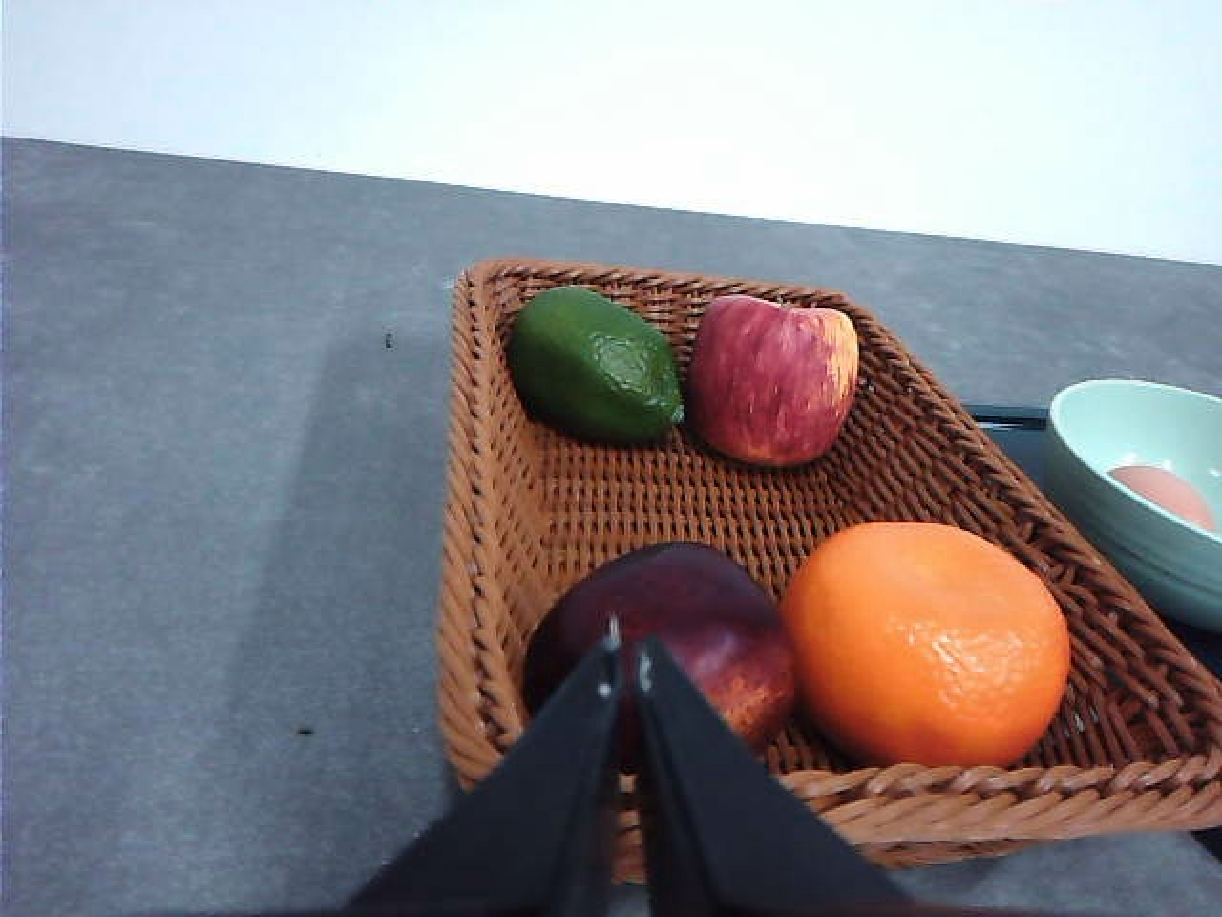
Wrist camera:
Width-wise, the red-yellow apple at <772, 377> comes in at 7 centimetres.
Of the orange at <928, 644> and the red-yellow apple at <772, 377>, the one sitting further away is the red-yellow apple.
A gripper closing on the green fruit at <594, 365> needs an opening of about 8 centimetres.
